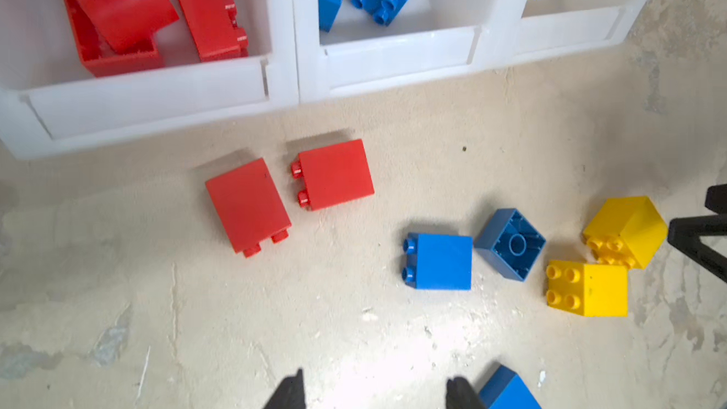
Left or right: in which direction does the yellow brick at [589, 287] need to move to be horizontally centred, with the camera kept still? Left.
Does the blue brick at [508, 244] need to be pushed right or left to be horizontally centred in the photo? Left.
Would you say the blue brick at [508, 244] is narrower than 0.02 meters? (yes/no) No.
The blue brick at [508, 244]: which way does the small yellow lego at [625, 234] have to move to get there, right or left? Left.
